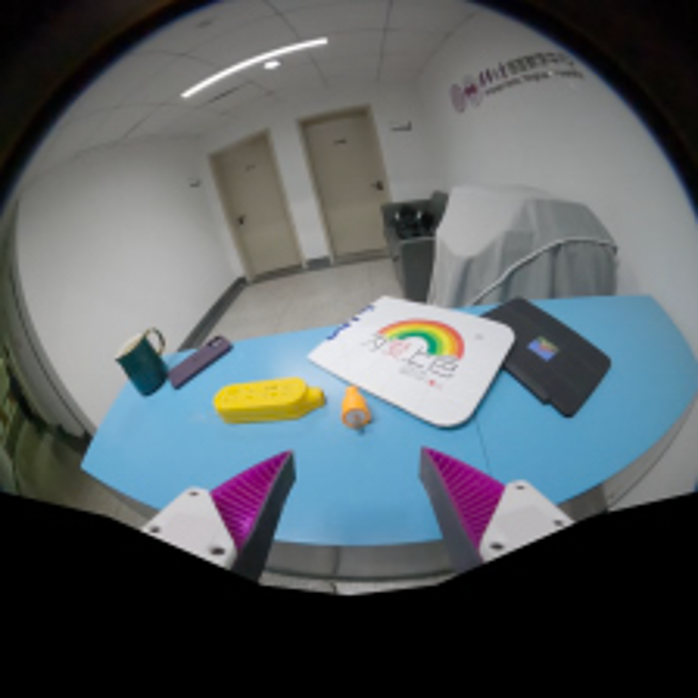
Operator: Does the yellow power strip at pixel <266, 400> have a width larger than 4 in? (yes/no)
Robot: No.
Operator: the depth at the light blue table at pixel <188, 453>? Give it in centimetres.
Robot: 34.0 cm.
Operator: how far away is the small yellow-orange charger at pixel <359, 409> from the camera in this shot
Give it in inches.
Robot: 12.6 in.
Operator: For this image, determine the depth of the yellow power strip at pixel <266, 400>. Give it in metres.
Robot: 0.358 m.
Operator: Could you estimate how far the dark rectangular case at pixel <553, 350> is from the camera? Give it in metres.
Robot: 0.339 m.
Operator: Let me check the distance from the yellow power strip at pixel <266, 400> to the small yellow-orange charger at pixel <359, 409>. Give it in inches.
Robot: 5.2 in.
